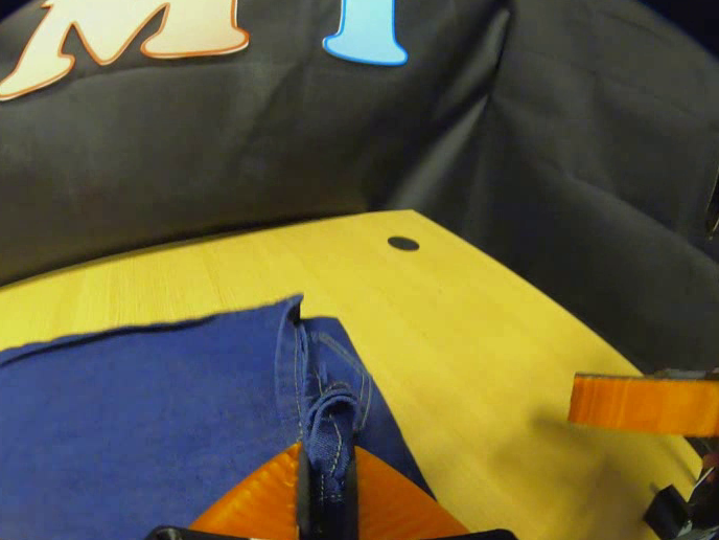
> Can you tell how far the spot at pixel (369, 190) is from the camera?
0.583 meters.
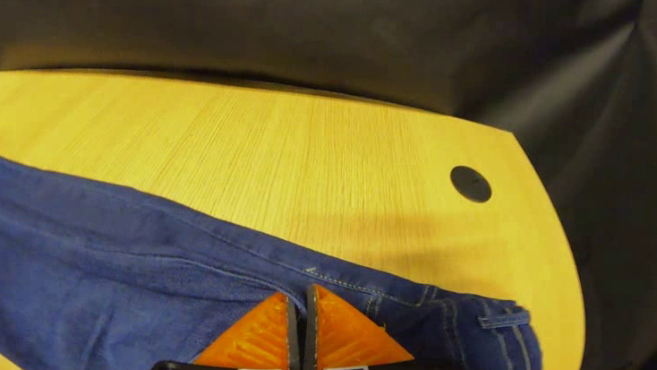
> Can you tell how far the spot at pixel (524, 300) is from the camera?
0.210 meters.
